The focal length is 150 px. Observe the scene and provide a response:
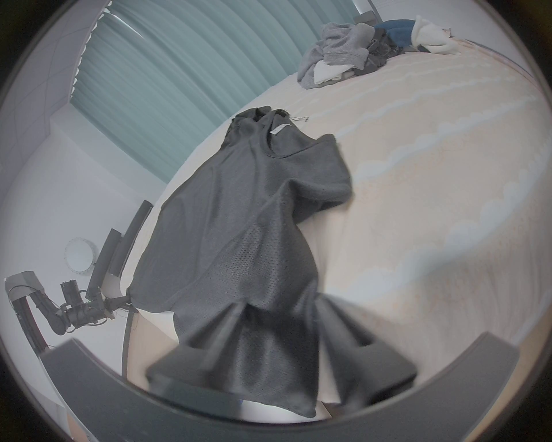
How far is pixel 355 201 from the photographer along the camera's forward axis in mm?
96

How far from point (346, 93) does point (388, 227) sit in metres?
0.257

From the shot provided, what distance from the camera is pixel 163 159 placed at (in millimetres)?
1792

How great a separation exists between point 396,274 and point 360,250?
2.4cm

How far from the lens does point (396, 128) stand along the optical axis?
103mm

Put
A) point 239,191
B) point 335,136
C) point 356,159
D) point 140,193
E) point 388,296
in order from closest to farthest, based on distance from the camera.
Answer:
point 388,296 < point 356,159 < point 335,136 < point 239,191 < point 140,193

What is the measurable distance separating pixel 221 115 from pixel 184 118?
46.7cm

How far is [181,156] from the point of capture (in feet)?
5.900

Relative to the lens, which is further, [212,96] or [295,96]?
[212,96]

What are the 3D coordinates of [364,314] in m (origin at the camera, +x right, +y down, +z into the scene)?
(0.045, 0.047, 0.061)

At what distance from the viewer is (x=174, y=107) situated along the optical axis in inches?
48.02

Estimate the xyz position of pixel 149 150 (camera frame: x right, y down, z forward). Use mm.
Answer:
(-1835, -1030, 1629)

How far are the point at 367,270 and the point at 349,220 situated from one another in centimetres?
3.5

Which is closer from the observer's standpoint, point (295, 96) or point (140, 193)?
point (295, 96)

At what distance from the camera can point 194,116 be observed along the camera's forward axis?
1345 millimetres

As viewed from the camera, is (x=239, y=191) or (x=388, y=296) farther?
(x=239, y=191)

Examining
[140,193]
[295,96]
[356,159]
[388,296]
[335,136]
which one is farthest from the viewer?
[140,193]

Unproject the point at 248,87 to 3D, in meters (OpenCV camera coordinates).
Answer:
(-0.258, -1.288, 1.133)

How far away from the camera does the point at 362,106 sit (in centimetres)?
14.8

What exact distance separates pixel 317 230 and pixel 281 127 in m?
0.179

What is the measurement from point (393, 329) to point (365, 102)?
24.5 centimetres

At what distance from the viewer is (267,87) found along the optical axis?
1130 millimetres

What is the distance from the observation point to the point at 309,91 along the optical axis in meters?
0.299
